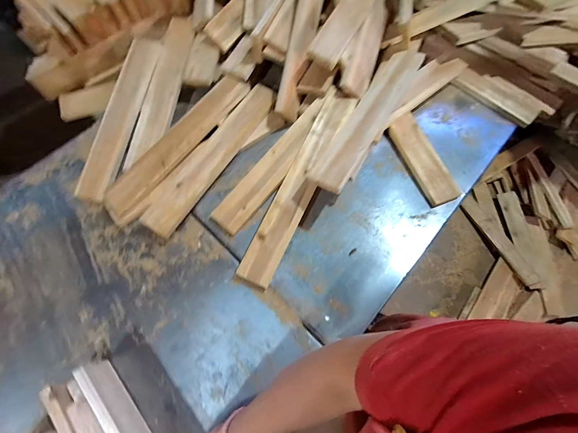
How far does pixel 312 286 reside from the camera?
605 millimetres

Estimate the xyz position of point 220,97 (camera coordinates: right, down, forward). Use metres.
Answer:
(-0.197, -0.342, 0.753)

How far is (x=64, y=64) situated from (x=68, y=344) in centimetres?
80.5

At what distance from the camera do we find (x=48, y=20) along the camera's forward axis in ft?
2.412

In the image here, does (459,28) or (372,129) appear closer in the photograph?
(372,129)

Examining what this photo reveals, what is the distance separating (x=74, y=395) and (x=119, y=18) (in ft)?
3.286

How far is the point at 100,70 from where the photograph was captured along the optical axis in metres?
0.863

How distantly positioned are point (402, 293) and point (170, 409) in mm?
1186

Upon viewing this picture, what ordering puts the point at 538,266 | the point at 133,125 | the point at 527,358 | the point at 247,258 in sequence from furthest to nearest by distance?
the point at 538,266, the point at 133,125, the point at 247,258, the point at 527,358

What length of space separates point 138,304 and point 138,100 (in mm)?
545

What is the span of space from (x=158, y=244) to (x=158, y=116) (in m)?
0.363

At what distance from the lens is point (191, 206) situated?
66.0 centimetres

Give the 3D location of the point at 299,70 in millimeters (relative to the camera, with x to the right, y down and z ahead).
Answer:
(30, -403, 724)

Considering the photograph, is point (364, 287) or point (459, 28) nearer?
point (364, 287)

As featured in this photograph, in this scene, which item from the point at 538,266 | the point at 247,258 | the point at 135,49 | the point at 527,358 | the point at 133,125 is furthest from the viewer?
the point at 538,266

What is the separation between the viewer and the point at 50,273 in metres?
0.618

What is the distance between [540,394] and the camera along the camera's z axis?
0.127 m

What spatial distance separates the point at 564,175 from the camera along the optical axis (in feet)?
5.465

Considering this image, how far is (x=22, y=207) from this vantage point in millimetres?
677

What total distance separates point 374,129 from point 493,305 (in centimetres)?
123.3

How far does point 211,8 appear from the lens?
31.29 inches

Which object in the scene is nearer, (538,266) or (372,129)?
(372,129)

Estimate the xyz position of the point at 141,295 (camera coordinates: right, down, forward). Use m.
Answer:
(-0.341, 0.183, 0.605)
